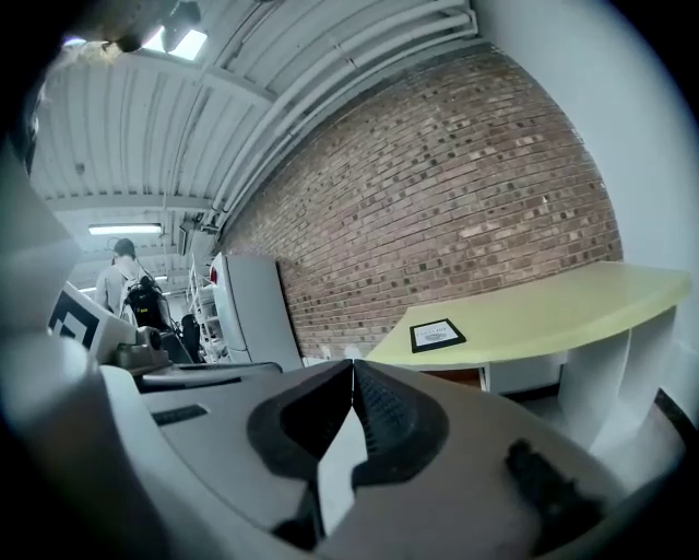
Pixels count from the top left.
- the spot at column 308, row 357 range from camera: 162 centimeters
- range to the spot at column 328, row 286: 136 centimeters
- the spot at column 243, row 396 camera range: 5 centimeters
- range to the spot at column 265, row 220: 180 centimeters
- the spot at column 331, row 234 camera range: 128 centimeters
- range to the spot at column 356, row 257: 118 centimeters
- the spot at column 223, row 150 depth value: 140 centimeters
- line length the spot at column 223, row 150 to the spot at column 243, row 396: 262 centimeters
